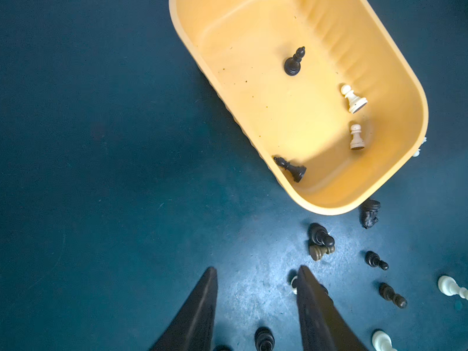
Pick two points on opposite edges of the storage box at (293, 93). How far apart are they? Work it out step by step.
Physical size ≈ 16.4 cm
Edges: (241, 129), (387, 31)
Apparent size = sqrt((387 - 241)^2 + (129 - 31)^2) = 176 px
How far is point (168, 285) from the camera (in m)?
0.206
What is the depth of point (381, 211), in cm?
24.4
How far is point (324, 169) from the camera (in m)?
0.232
